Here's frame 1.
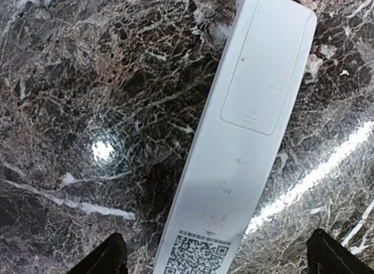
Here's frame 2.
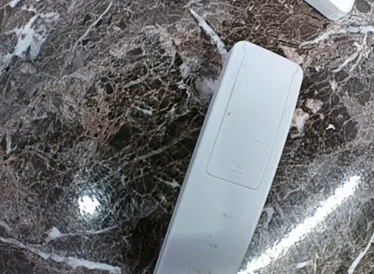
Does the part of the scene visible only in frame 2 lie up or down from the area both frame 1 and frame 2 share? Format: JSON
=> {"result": "up"}
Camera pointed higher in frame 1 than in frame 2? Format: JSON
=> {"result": "no"}
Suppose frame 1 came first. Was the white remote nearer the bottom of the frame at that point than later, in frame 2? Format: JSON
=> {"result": "no"}
